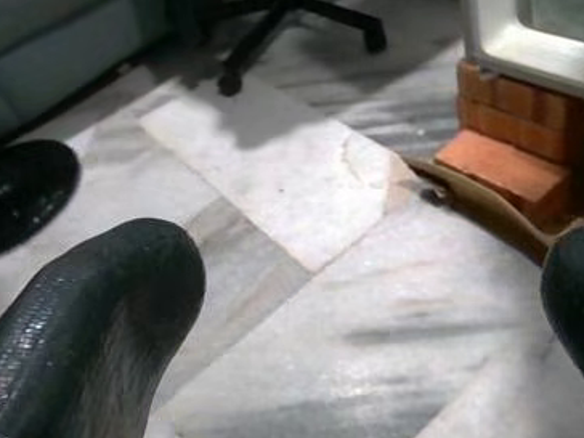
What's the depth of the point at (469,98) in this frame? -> 1.070 m
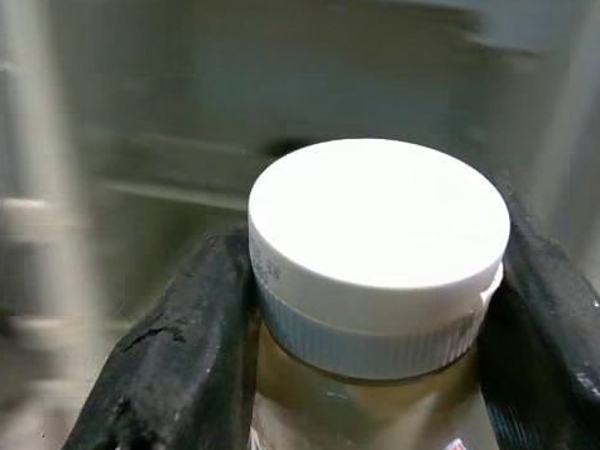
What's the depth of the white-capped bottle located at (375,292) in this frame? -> 0.060 m
